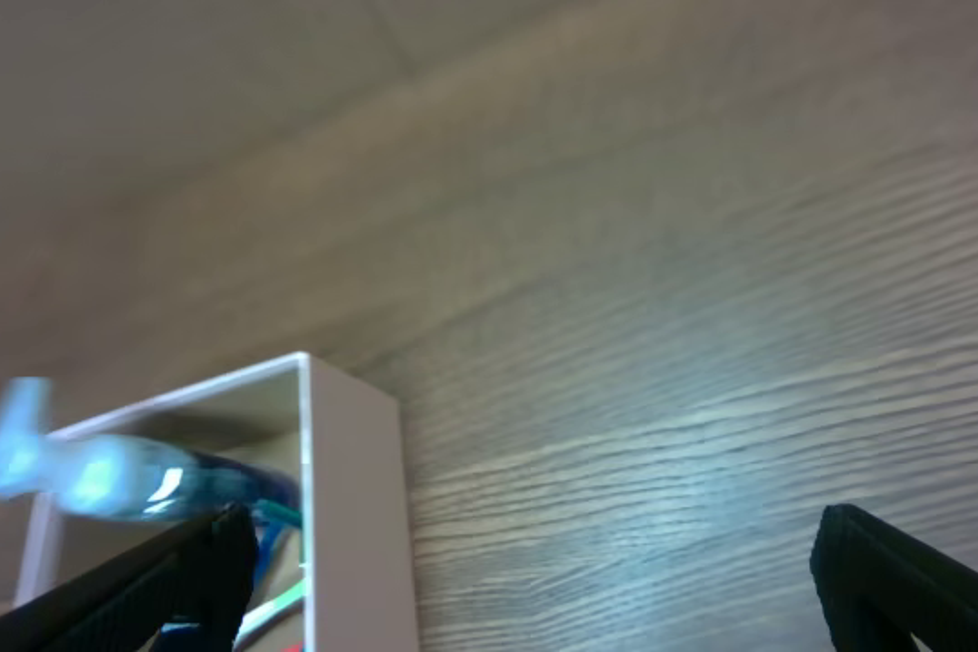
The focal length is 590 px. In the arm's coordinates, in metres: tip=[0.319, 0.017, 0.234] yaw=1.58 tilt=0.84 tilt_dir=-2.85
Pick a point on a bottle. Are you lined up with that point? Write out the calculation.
Bottle: pixel (115, 477)
Where the gripper would land if it went straight down: (664, 546)
Offset right in the image: about -0.267 m
Offset up in the image: about 0.030 m
Image right, in the arm's axes = (cos(yaw), sin(yaw)) = (cos(1.58), sin(1.58)) = (-0.009, 1.000)
Image up, in the arm's axes = (-sin(yaw), cos(yaw)) = (-1.000, -0.009)
Move = offset right * image right + offset up * image up = -0.267 * (-0.009, 1.000) + 0.030 * (-1.000, -0.009) = (-0.028, -0.267) m
New position = tip + move = (0.319, 0.017) + (-0.028, -0.267) = (0.291, -0.250) m
Length of the move = sqrt((-0.028)^2 + (-0.267)^2) = 0.268 m
Lined up (within 0.02 m)? 0.268 >= 0.02, so no
